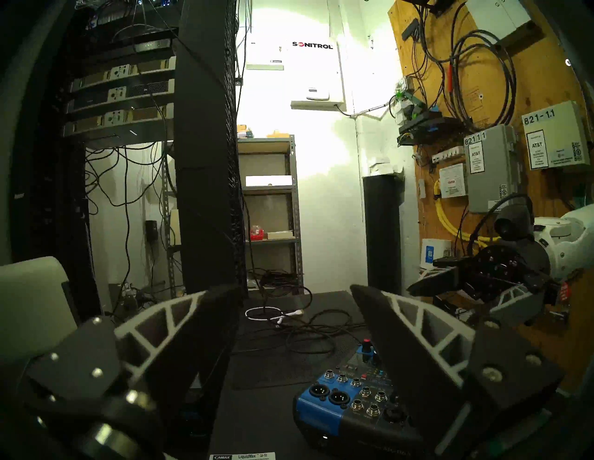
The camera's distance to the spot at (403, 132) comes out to 129 cm.
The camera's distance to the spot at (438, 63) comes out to 112 cm.
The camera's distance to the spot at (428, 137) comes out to 124 cm.
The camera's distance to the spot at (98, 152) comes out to 90 cm.
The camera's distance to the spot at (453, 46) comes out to 100 cm.
